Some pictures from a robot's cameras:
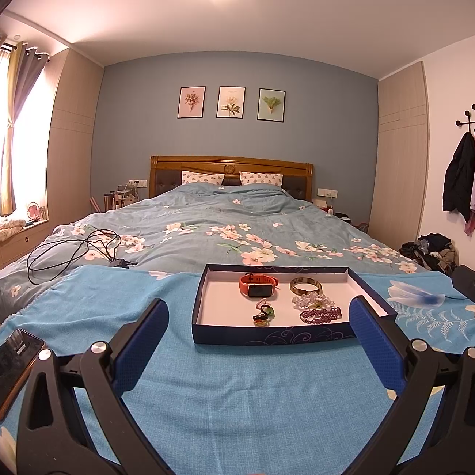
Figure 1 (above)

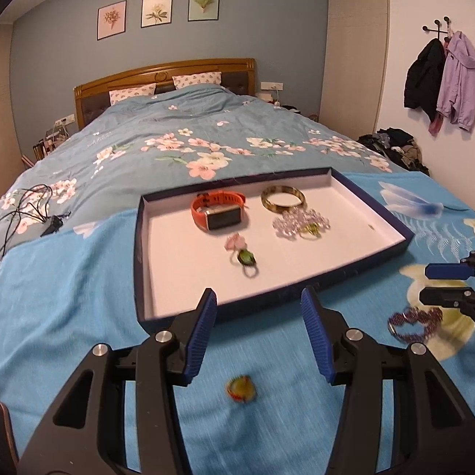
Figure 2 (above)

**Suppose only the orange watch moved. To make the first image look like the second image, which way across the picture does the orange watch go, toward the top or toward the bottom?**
toward the top

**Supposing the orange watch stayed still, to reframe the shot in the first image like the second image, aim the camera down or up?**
down

